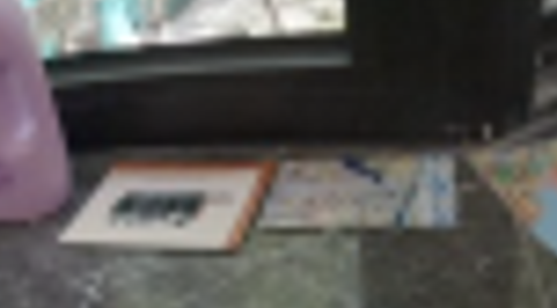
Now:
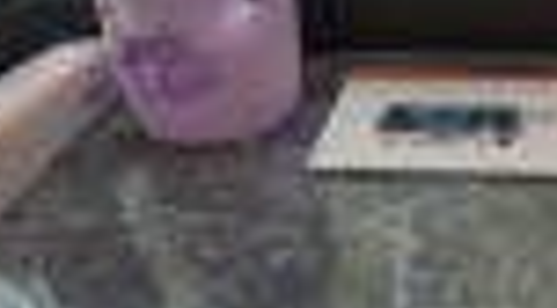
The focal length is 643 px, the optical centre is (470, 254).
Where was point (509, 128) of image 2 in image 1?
[192, 210]
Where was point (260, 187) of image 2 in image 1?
[30, 254]
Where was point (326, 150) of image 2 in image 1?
[74, 228]
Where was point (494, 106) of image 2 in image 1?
[190, 192]
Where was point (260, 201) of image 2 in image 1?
[26, 264]
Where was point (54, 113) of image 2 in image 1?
out of view
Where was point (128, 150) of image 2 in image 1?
out of view
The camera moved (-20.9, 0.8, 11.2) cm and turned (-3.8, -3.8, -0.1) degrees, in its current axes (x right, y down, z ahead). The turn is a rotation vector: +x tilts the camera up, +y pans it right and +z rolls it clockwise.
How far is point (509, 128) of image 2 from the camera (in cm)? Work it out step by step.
Same point in image 1: (192, 210)
Lens distortion: too large to triangulate
Estimated depth ≈ 36.8 cm
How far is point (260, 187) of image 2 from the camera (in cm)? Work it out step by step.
Same point in image 1: (30, 254)
Lens distortion: too large to triangulate
Estimated depth ≈ 33.5 cm
